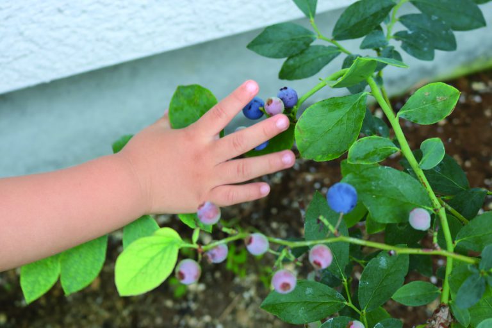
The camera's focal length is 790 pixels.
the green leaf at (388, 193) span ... 55 millimeters.
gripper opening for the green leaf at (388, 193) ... 32 millimeters.
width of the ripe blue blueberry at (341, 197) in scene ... 17 millimeters.
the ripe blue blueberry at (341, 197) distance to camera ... 437 millimeters.
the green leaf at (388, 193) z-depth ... 463 millimeters.
